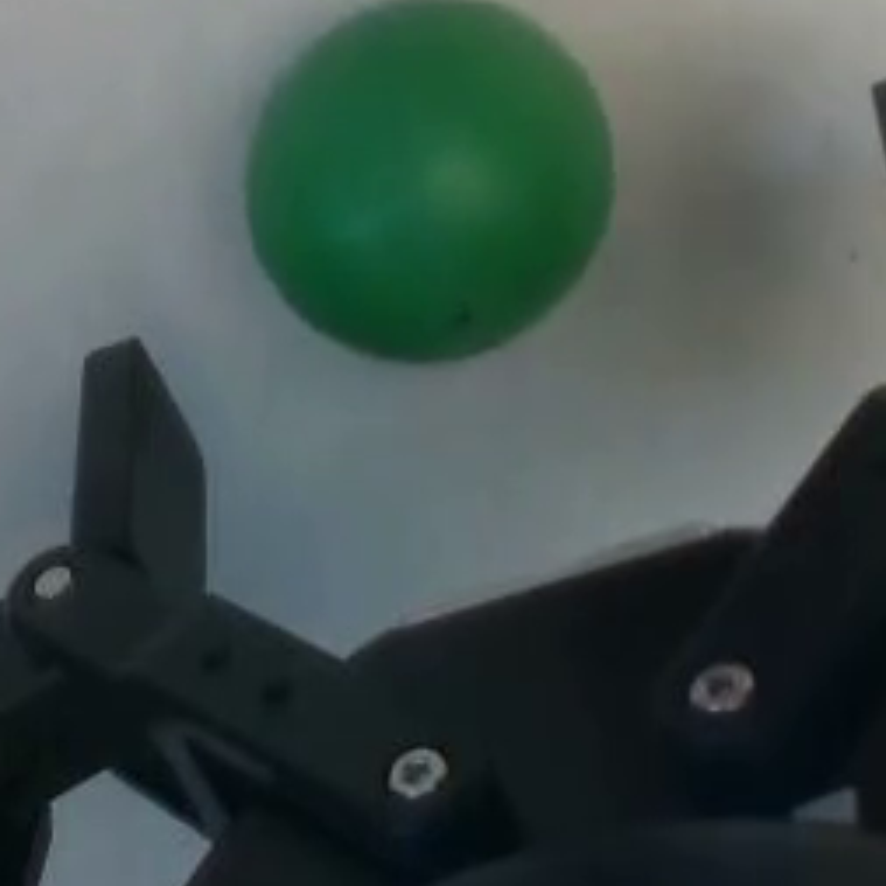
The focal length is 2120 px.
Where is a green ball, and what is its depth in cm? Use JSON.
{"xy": [428, 183], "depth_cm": 24.0}
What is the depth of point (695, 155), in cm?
28.0
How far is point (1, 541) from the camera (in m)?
0.322
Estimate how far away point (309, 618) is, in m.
0.333
